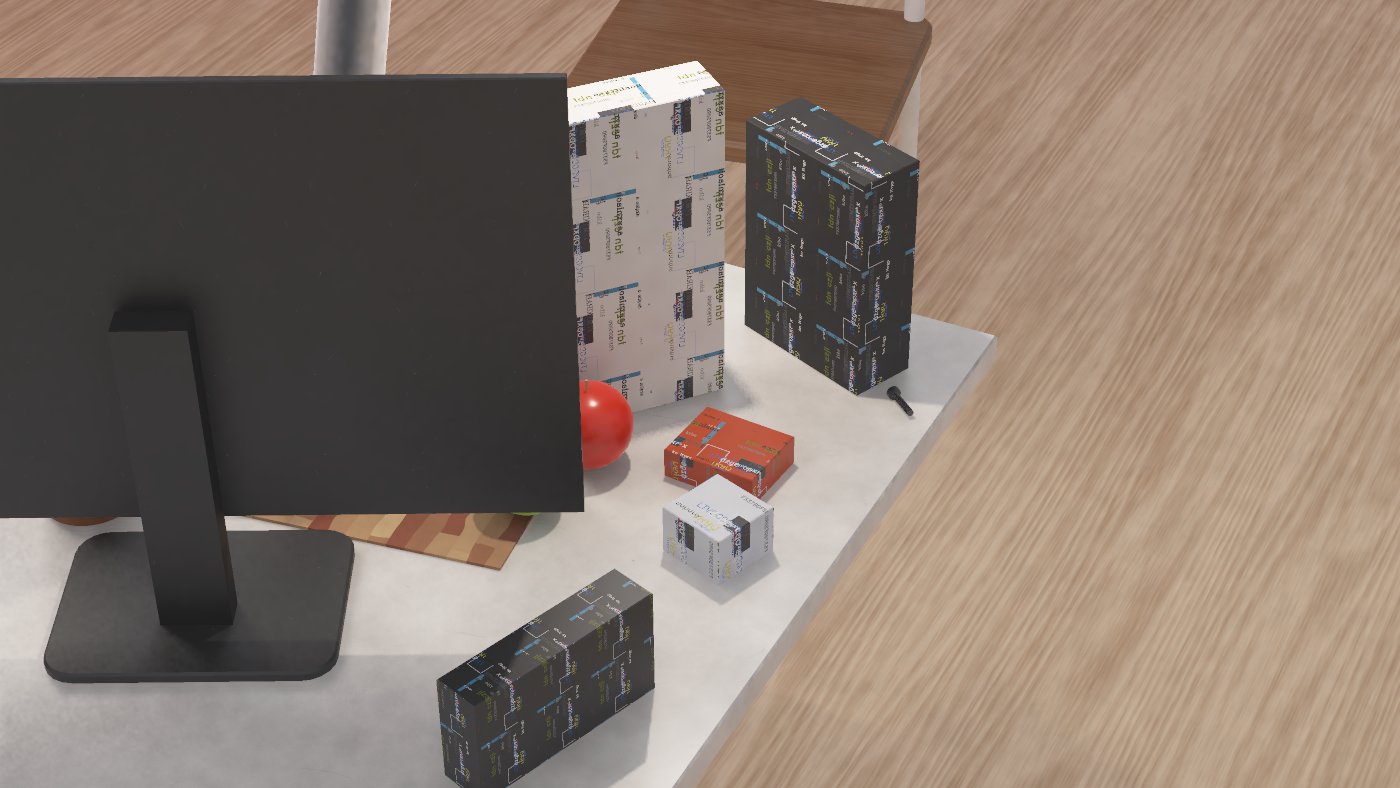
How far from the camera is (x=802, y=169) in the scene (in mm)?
2028

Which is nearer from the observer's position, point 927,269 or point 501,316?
point 501,316

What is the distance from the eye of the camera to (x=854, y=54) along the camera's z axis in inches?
128.23

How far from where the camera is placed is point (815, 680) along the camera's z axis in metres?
2.935

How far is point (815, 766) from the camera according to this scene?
2.816m

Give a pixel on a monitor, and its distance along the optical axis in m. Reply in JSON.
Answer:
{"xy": [275, 342], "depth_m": 1.724}

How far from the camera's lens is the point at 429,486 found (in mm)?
1801

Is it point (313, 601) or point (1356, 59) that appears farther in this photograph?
point (1356, 59)

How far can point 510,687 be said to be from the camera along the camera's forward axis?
166.8 centimetres

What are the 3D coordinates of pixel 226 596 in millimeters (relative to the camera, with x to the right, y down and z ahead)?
(-356, 152, 1827)

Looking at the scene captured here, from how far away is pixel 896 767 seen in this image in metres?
2.814

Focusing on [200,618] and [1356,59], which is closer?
[200,618]

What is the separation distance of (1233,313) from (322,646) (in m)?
2.072

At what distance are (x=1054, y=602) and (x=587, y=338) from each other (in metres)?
1.211

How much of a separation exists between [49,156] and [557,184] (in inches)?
13.44

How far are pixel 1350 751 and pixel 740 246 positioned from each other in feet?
4.276

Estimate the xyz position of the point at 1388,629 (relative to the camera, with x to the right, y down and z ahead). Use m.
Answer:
(0.852, 0.291, 3.005)

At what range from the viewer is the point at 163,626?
184.2 centimetres
